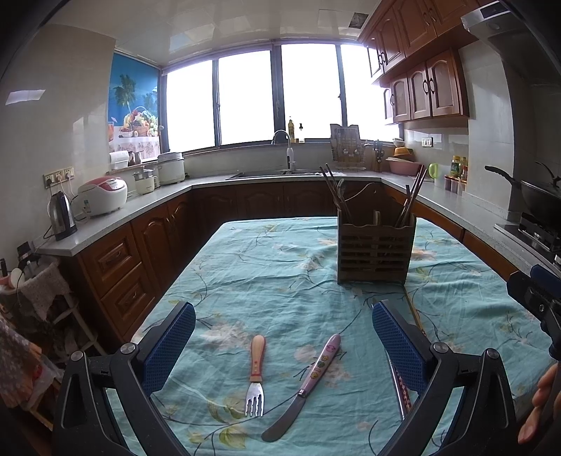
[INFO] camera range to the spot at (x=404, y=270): 0.356 m
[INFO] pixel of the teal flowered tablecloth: (x=274, y=277)
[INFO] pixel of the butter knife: (x=305, y=386)
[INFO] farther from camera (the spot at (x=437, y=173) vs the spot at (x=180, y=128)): the spot at (x=180, y=128)
